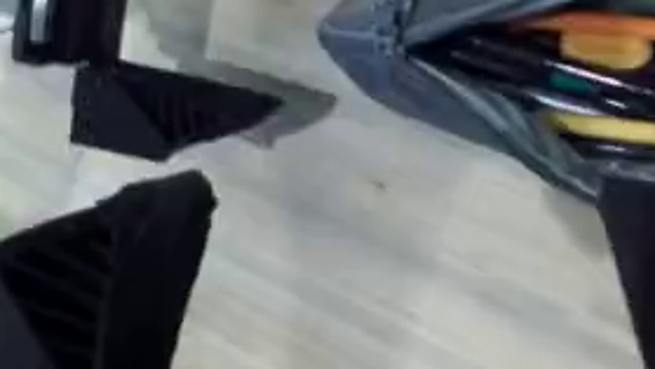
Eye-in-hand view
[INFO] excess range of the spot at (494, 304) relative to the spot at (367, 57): 0.08 meters
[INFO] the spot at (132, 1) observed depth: 0.55 meters
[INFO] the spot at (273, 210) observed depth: 0.52 meters
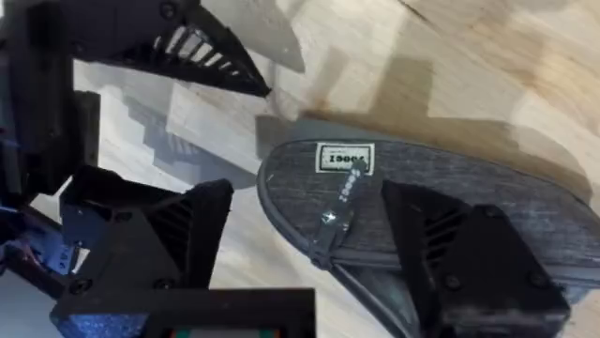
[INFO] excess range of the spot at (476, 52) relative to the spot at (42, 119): 0.05 meters
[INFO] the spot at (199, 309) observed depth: 0.10 meters
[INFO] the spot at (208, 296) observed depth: 0.10 meters
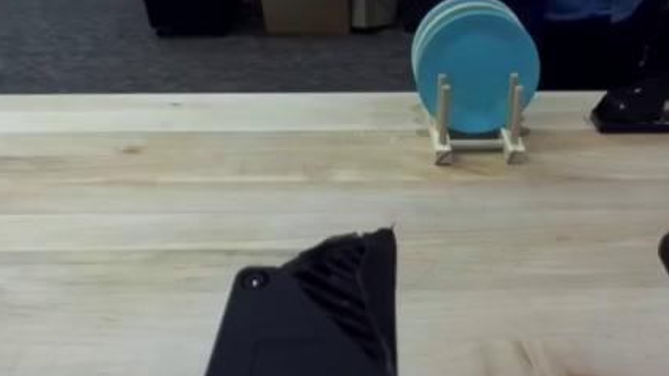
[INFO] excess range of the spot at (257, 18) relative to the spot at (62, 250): 3.08 meters
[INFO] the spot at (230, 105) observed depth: 0.66 meters
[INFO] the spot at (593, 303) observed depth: 0.38 meters
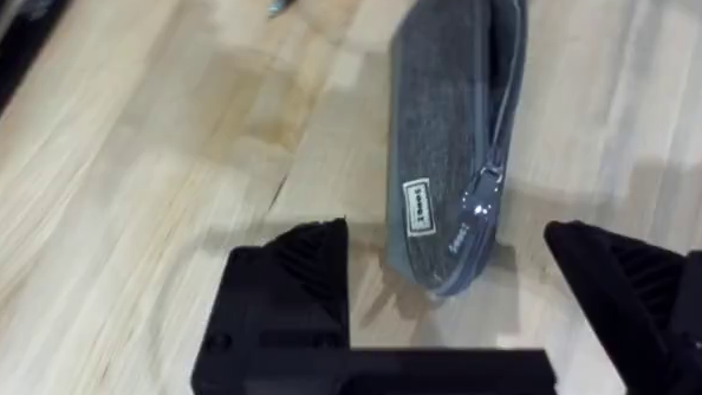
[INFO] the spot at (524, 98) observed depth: 0.36 meters
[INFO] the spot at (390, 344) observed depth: 0.31 meters
